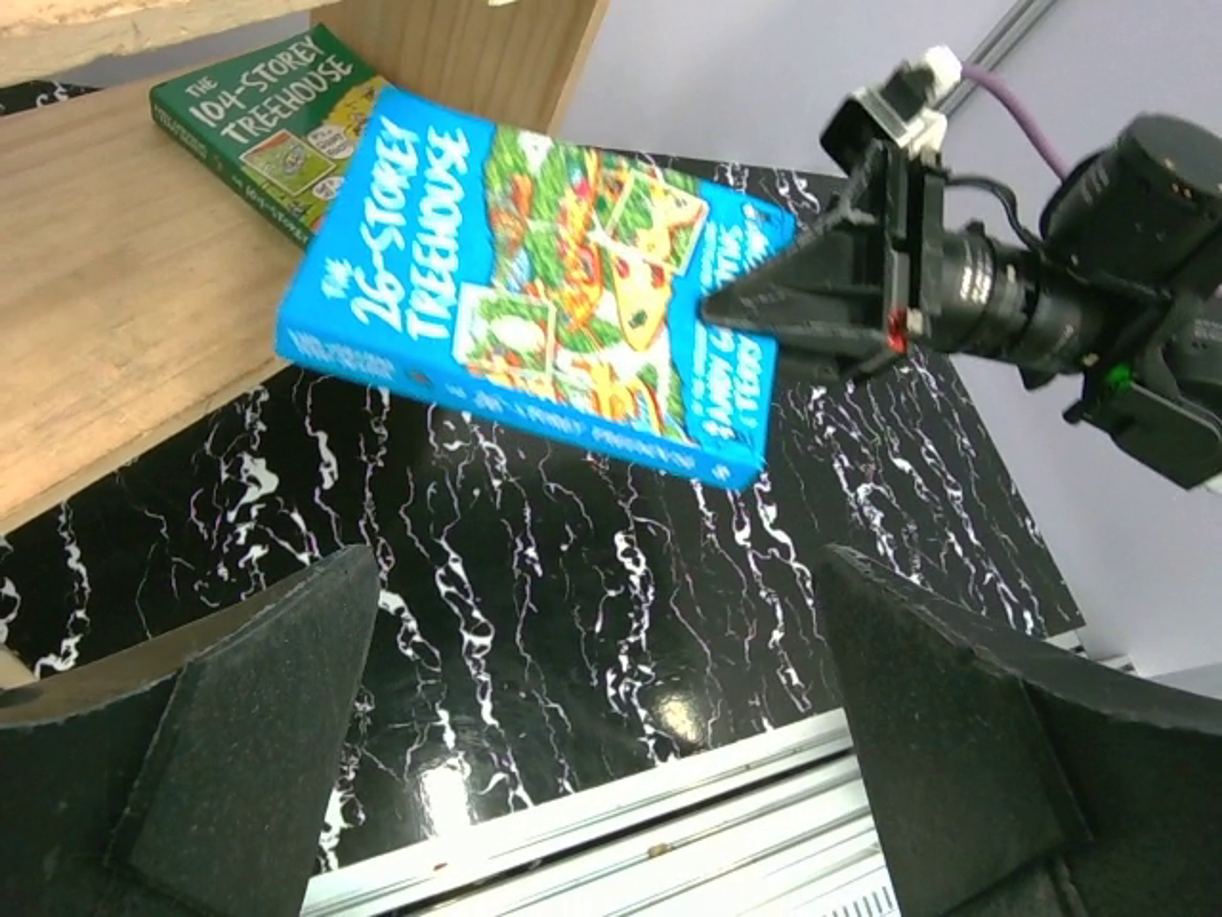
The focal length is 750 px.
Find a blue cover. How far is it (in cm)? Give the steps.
Pixel: (506, 276)
Opposite edges: (326, 220), (776, 354)
Apparent span = sqrt((776 - 326)^2 + (354 - 220)^2) = 470 px
Actual span ≈ 19.5 cm
Depth = focal length * actual span / apparent span = 750 * 19.5 / 470 = 31.1 cm
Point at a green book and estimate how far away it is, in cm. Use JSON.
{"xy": [273, 119], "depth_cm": 44.2}
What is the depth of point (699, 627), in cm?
67.3
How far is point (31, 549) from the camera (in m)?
0.50
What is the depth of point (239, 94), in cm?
44.1
